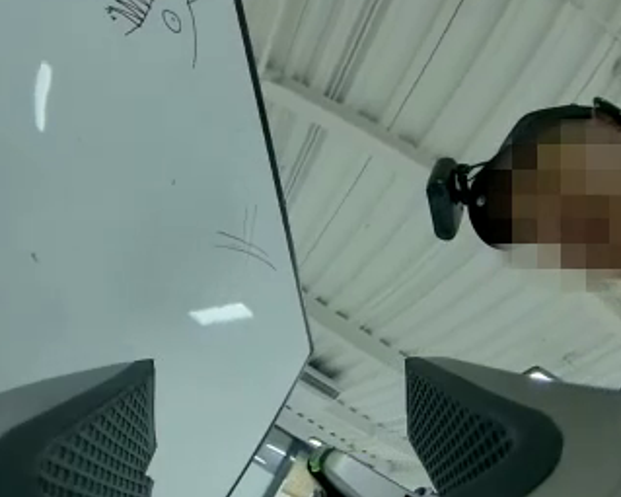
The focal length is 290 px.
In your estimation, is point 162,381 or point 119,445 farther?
point 162,381

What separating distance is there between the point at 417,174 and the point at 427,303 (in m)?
1.19

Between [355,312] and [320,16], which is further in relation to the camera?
[355,312]

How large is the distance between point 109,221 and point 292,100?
1.47m

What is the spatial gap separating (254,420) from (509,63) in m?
1.78

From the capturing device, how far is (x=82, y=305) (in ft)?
0.95

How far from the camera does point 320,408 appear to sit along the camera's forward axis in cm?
431.9

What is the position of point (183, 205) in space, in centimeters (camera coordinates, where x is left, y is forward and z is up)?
(18.9, 41.1, 6.2)

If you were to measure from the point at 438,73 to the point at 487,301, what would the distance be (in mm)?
1612

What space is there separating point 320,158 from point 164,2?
5.364ft

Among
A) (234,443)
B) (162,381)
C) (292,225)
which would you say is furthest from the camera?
(292,225)

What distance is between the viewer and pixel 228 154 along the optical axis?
19.03 inches

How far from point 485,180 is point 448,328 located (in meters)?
2.38

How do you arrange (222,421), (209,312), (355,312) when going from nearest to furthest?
1. (209,312)
2. (222,421)
3. (355,312)

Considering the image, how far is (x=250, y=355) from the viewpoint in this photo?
2.160 feet

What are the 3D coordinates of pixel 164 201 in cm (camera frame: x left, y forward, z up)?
(20.4, 37.8, 6.3)

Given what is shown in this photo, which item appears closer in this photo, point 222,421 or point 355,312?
point 222,421

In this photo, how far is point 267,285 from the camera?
67.9cm

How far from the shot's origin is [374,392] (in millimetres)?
3448

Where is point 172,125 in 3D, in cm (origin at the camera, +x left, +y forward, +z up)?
(19.3, 36.3, 17.1)

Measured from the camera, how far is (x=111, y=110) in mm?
278

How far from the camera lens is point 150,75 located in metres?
0.31

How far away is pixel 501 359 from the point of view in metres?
2.33
